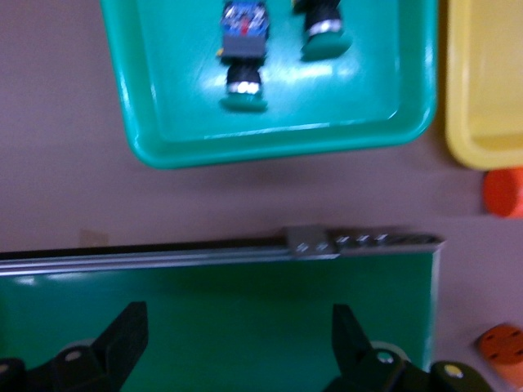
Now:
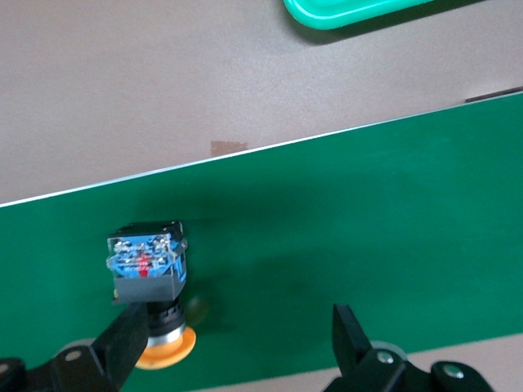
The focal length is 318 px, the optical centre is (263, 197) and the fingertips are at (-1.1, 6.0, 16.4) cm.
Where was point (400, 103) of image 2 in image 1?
[237, 223]
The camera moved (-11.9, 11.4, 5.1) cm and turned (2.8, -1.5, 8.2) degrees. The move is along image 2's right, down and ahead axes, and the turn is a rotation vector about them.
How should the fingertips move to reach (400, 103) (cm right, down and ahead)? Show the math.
In image 1: (237, 223)
Lens distortion: small
Corrected for the turn = (237, 223) rotated by (-2.8, 1.5, -8.2) degrees = (250, 241)
Parallax in x = 250 − 400 = -150 px
Pixels from centre = 250 − 263 = -13 px
Depth = (focal length × move right − pixels from centre × move ahead) / parallax = (318 × (-11.9) − (-13) × 5.1) / (-150) = (-3784.2 − (-66.3)) / (-150) = -3717.9 / (-150) = 24.8 cm
Right of the camera = (x − centre x) × depth / focal length = (400 − 263) × 24.8 / 318 = 10.7 cm
Down from the camera = (y − centre y) × depth / focal length = (103 − 197) × 24.8 / 318 = -7.3 cm
Offset = (right, down, depth) − fingertips = (10.7, -7.3, 24.8) − (-1.1, 6.0, 16.4) = (11.8, -13.3, 8.4) cm
Between the fingers? no
